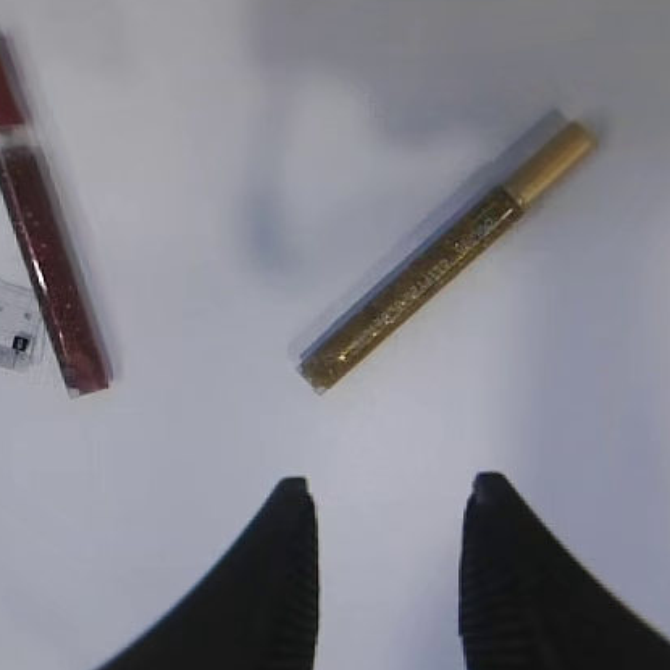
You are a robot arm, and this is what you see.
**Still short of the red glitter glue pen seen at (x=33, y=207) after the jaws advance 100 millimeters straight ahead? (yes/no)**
Yes

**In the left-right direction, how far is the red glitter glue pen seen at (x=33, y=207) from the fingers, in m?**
Close to 0.121 meters to the left.

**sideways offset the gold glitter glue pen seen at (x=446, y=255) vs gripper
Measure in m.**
Probably 0.024 meters to the right.

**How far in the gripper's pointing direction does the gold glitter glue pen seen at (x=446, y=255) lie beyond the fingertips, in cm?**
16.2 centimeters in the pointing direction.

